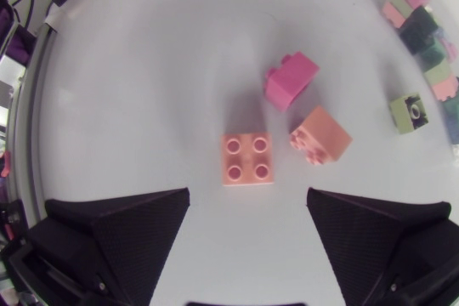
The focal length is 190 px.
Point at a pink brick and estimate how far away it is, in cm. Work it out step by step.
Location: (289, 79)
Opposite edges: (277, 70), (302, 91)
Apparent span = √((302 − 277)² + (91 − 70)²) = 33 px
True span ≈ 2.0 cm
Distance from the camera = focal length × true span ÷ apparent span = 190 × 2.0 ÷ 33 = 11.5 cm
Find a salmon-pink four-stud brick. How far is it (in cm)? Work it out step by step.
Location: (246, 148)
Opposite edges: (245, 134), (248, 183)
Apparent span = √((248 − 245)² + (183 − 134)²) = 49 px
True span ≈ 3.0 cm
Distance from the camera = focal length × true span ÷ apparent span = 190 × 3.0 ÷ 49 = 11.6 cm
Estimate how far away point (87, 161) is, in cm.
13.1
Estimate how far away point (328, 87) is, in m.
0.146
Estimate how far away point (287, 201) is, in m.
0.132
